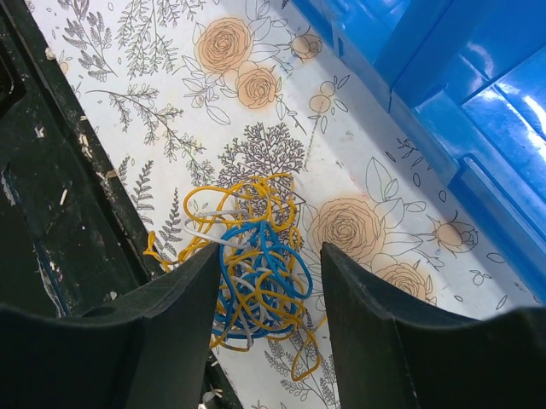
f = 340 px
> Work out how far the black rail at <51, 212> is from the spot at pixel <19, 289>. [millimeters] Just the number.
63
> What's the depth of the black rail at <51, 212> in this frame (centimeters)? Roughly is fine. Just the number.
25
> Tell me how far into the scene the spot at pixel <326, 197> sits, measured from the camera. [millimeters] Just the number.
193
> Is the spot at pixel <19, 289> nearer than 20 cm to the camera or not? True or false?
false
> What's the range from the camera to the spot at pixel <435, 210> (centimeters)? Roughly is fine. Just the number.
18
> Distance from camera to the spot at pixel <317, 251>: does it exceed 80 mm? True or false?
true
